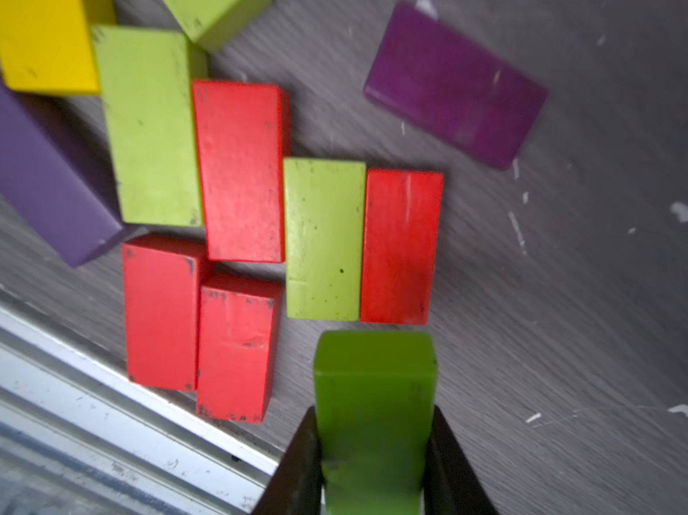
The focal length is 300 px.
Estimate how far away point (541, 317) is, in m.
0.140
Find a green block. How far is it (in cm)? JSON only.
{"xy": [375, 377], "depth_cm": 7.2}
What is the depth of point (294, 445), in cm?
7.4
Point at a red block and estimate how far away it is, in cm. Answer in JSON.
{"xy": [400, 246], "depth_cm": 11.7}
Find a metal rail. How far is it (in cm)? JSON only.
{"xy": [77, 386], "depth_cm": 14.9}
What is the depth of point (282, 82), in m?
0.112
